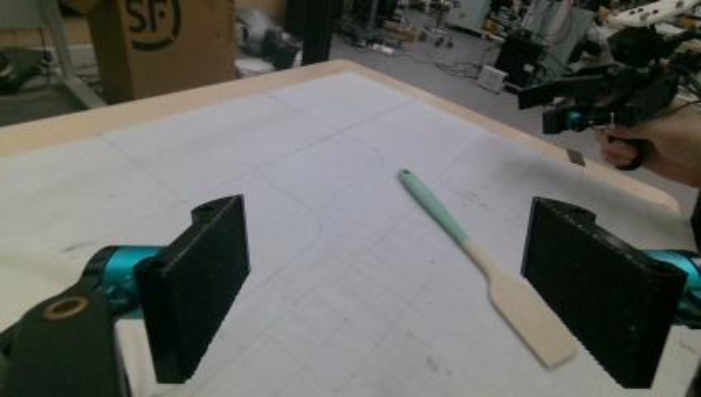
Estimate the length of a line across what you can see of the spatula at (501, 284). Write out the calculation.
True span: about 20.9 cm
Endpoints: (401, 170), (566, 358)
Span in the image = sqrt((566 - 401)^2 + (358 - 170)^2) = 250 px
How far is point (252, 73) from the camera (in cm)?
215.3
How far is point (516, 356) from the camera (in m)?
0.23
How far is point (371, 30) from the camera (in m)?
3.39
